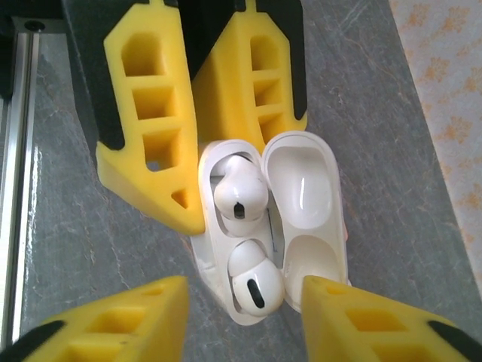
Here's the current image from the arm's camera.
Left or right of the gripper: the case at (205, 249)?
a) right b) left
b)

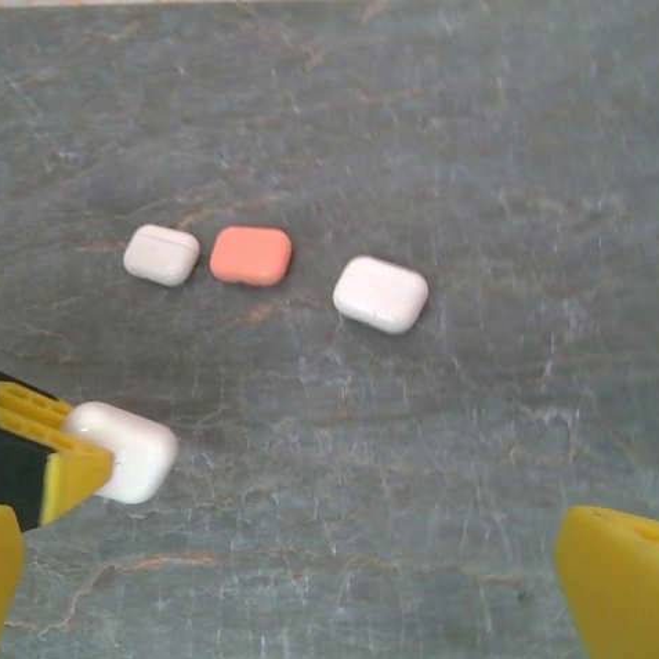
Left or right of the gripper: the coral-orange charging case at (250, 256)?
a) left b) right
a)

